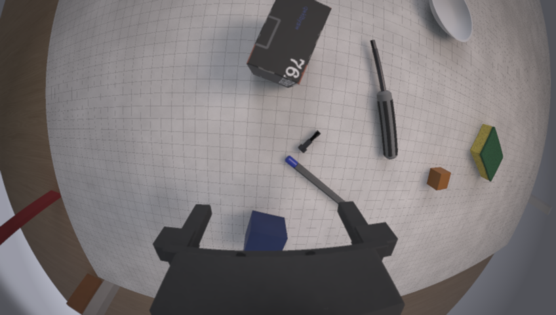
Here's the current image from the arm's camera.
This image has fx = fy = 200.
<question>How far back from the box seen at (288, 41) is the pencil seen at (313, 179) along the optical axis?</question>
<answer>10.0 cm</answer>
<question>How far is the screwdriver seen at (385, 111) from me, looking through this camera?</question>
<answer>18.9 cm</answer>
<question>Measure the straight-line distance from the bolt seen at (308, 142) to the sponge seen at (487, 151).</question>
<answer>31.4 cm</answer>
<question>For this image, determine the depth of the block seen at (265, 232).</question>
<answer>19.9 cm</answer>
